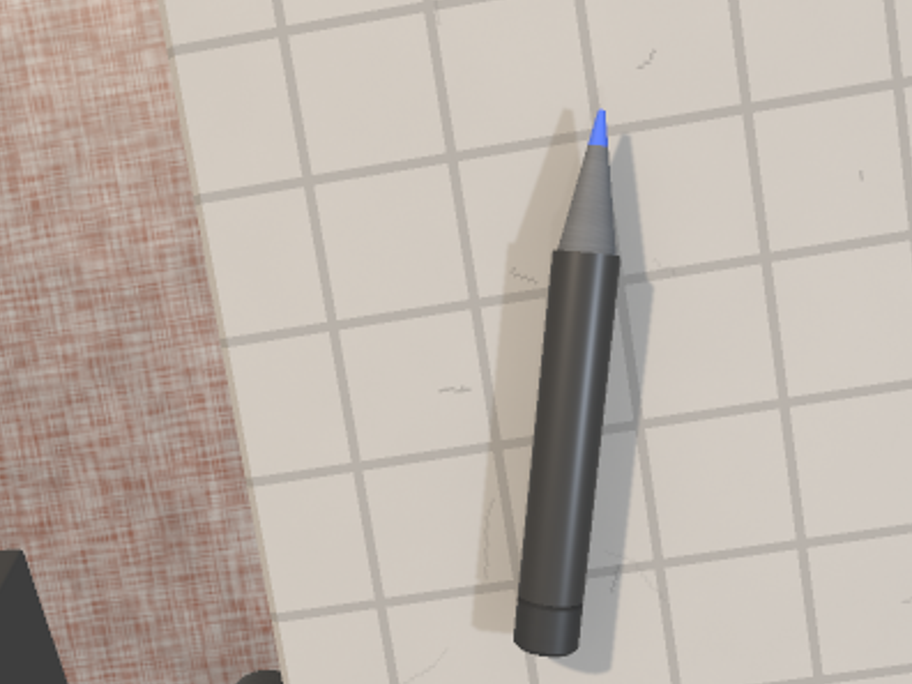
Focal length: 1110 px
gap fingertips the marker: 112 mm.
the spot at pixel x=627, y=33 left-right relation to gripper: Right.
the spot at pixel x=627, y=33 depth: 217 mm.
